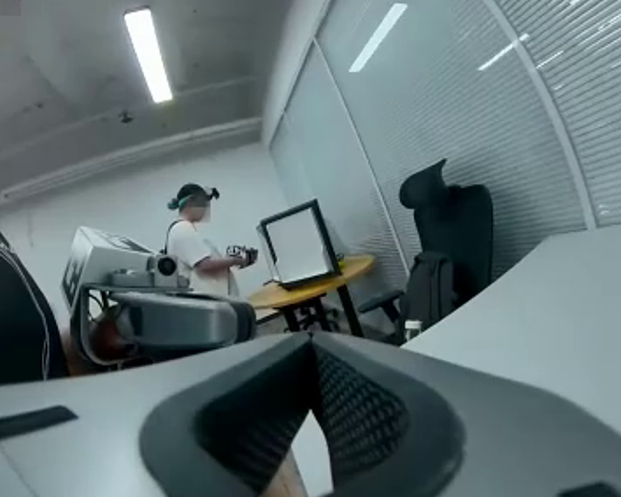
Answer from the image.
Operator: How far from the camera would you say point (151,180) is? I need it in meters. Reply in plain English.
Robot: Measured from the camera, point (151,180) is 3.52 m away.
Operator: camera to point (99,58) distance pls
I need it in meters. Reply in plain English.
Robot: The distance between the lens and point (99,58) is 2.23 m.
Operator: Work out which of point (221,134) and point (221,14) is closer to the camera. Reply in plain English.
Robot: Between point (221,14) and point (221,134), the nearer to the camera turns out to be point (221,14).
Operator: Give me the difference in range between point (148,183) and point (139,7), the first being farther. I need it in meters. Reply in plain English.
Robot: Point (148,183) sits deeper in the scene than point (139,7), by 2.24 m.
Operator: Can you tell how far point (407,111) is from the camera? I need it in meters. Reply in plain English.
Robot: The camera sees point (407,111) at a depth of 1.19 m.
Operator: Could you work out the distance between point (407,111) and point (148,183)? I need it in meters. Reply in plain English.
Robot: As the crow flies, point (407,111) to point (148,183) is 3.73 m.
Operator: How far apart are point (99,58) and point (151,180) in real space, point to point? I need it in meters. Reply in plain English.
Robot: From point (99,58) to point (151,180) it is 1.81 m.
